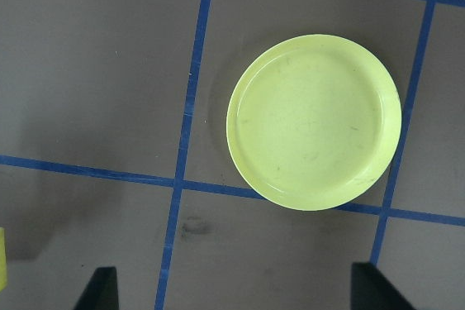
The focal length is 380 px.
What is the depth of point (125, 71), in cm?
39.5
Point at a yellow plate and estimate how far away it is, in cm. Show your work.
Pixel: (313, 117)
Edge pixels: (226, 122), (400, 122)
Span in pixels = 400 - 226 = 174 px
Actual span ≈ 18.3 cm
Distance from the camera = focal length × actual span / span in pixels = 380 × 18.3 / 174 = 40.0 cm
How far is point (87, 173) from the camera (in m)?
0.41
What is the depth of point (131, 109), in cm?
40.1
